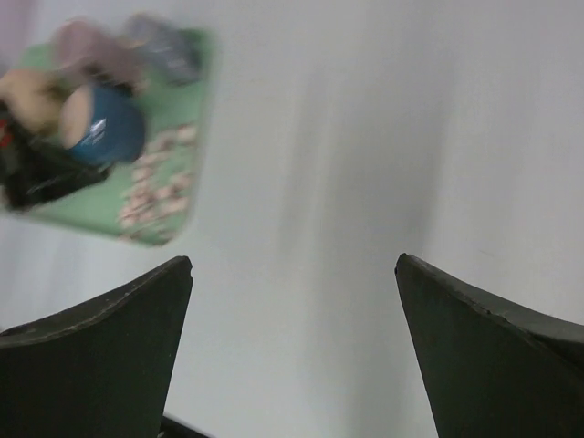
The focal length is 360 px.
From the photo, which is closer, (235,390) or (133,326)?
(133,326)

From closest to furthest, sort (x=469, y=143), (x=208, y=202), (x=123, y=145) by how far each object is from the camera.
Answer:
1. (x=469, y=143)
2. (x=123, y=145)
3. (x=208, y=202)

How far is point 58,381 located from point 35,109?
23.73 inches

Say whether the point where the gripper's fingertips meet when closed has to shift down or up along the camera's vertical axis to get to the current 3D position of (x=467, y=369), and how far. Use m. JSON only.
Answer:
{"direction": "down", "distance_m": 0.021}

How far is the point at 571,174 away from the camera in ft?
1.041

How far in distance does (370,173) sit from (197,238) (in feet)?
0.785

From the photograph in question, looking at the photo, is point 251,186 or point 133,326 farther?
point 251,186

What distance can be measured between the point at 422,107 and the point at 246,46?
0.805 ft

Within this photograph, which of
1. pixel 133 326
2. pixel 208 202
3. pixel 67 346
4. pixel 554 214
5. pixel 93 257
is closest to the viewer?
pixel 67 346

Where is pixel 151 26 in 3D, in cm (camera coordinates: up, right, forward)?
(23.0, -17.1, 41.6)

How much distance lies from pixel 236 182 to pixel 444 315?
1.249 ft

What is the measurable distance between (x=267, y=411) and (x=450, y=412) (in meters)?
0.363

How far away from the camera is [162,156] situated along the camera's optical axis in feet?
1.657

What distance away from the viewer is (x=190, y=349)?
0.463 metres

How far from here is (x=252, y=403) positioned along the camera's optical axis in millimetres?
423

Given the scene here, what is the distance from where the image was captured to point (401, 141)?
0.379 meters

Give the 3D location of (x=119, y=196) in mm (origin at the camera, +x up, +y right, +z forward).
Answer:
(37, -264, 532)

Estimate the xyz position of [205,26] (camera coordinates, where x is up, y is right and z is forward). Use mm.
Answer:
(276, -128, 500)

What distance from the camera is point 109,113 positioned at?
36.5cm

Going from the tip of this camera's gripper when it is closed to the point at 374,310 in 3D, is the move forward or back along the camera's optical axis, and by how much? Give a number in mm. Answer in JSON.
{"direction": "forward", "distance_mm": 226}

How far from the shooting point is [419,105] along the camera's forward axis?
1.230 feet

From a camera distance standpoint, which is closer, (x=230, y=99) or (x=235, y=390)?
(x=235, y=390)

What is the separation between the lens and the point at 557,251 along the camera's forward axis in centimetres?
31.6

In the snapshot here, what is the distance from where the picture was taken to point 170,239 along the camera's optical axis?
1.595ft

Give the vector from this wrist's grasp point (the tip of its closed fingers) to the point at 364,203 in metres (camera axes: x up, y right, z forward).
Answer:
(0.036, 0.076, 0.240)

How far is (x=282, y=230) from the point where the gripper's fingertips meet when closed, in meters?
0.276

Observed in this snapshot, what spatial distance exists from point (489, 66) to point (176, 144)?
1.282 feet
